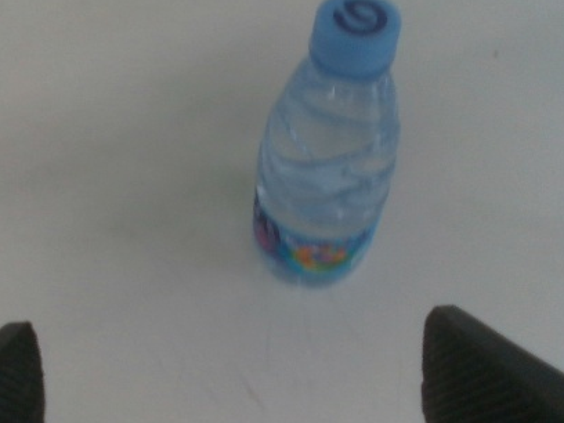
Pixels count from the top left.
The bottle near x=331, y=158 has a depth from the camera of 250 millimeters.
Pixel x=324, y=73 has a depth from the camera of 225 millimeters.
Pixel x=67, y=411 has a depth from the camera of 294 millimeters.
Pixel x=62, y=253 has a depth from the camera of 345 millimeters.
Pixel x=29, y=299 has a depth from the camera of 327 millimeters.
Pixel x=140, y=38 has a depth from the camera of 459 millimeters.
